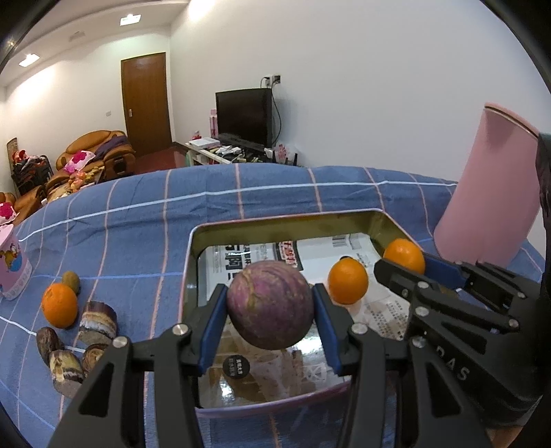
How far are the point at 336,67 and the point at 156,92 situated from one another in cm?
369.6

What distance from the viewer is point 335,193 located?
242 mm

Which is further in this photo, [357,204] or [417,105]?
[417,105]

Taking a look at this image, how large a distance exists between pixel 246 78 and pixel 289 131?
0.73 m

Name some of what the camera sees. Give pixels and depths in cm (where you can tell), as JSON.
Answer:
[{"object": "blue checked cloth", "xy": [137, 220], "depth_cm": 21.6}, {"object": "purple fruit", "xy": [270, 305], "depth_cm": 9.0}, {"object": "tall pink container", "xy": [489, 193]}]

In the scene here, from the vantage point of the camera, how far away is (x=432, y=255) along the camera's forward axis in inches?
4.96

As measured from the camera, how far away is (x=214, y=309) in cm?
8.8

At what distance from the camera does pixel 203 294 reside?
0.17 metres

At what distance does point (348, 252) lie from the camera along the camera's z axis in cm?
22.1

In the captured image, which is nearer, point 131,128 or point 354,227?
point 354,227

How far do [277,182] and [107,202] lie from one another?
226mm

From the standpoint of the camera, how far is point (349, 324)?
77mm

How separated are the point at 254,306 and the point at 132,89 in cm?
443.2

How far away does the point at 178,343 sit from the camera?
0.213ft

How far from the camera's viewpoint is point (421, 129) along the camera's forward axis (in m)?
0.70

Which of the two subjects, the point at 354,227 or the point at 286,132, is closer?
the point at 354,227

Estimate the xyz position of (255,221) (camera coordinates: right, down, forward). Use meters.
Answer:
(-0.012, -0.013, 0.193)

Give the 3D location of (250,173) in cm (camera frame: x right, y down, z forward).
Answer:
(-2.2, -7.5, 24.5)
